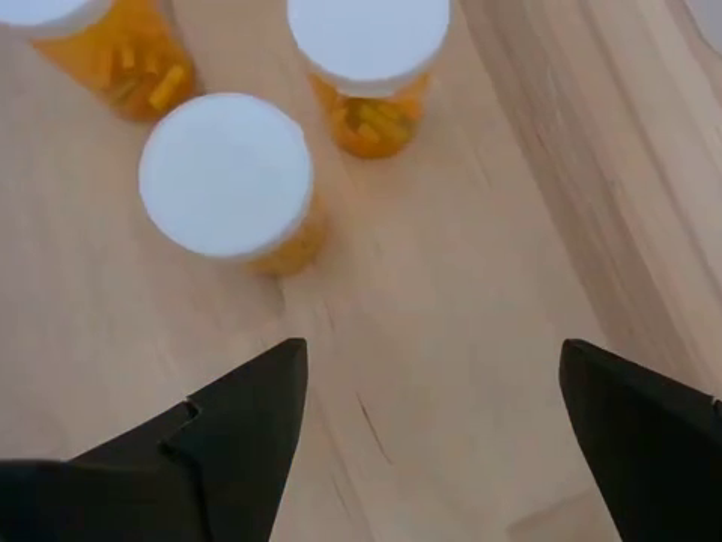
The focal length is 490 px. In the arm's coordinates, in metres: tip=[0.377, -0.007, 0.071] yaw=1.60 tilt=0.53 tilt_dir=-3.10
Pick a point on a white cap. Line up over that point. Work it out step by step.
White cap: pixel (369, 39)
Where the gripper would land: (424, 358)
Offset right in the picture ≈ -0.019 m
Offset up in the picture ≈ 0.087 m
Picture right, in the arm's axes = (cos(yaw), sin(yaw)) = (cos(1.60), sin(1.60)) = (-0.029, 1.000)
Picture up, in the arm's axes = (-sin(yaw), cos(yaw)) = (-1.000, -0.029)
Move = offset right * picture right + offset up * picture up = -0.019 * (-0.029, 1.000) + 0.087 * (-1.000, -0.029) = (-0.086, -0.022) m
New position = tip + move = (0.377, -0.007) + (-0.086, -0.022) = (0.291, -0.029) m
Distance to move = sqrt((-0.086)^2 + (-0.022)^2) = 0.089 m
Already lined up (within 0.02 m)? 0.089 >= 0.02, so no
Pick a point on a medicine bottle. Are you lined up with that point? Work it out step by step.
Medicine bottle: pixel (104, 38)
Where the gripper would land: (424, 358)
Offset right in the picture ≈ -0.101 m
Offset up in the picture ≈ 0.096 m
Picture right, in the arm's axes = (cos(yaw), sin(yaw)) = (cos(1.60), sin(1.60)) = (-0.029, 1.000)
Picture up, in the arm's axes = (-sin(yaw), cos(yaw)) = (-1.000, -0.029)
Move = offset right * picture right + offset up * picture up = -0.101 * (-0.029, 1.000) + 0.096 * (-1.000, -0.029) = (-0.093, -0.104) m
New position = tip + move = (0.377, -0.007) + (-0.093, -0.104) = (0.284, -0.111) m
Distance to move = sqrt((-0.093)^2 + (-0.104)^2) = 0.140 m
Lined up (within 0.02 m)? 0.140 >= 0.02, so no
